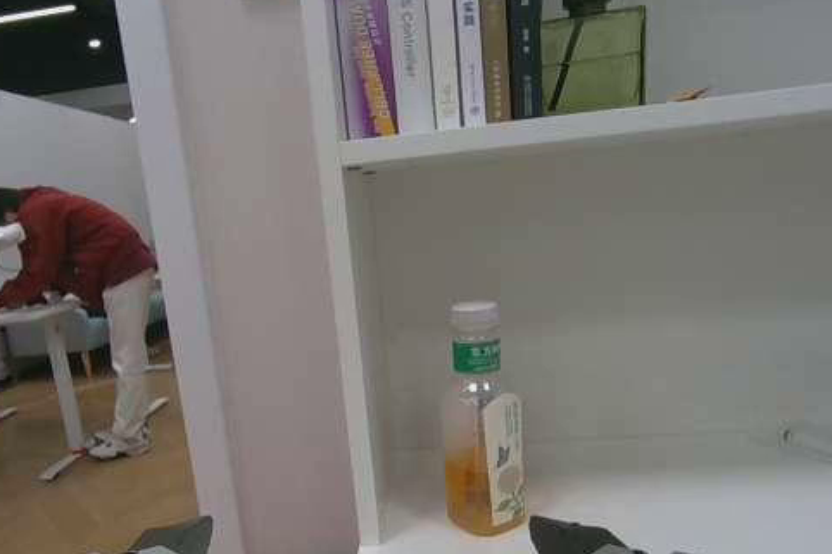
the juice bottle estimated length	20.3 centimetres
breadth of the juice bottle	6.6 centimetres
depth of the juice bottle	57.1 centimetres
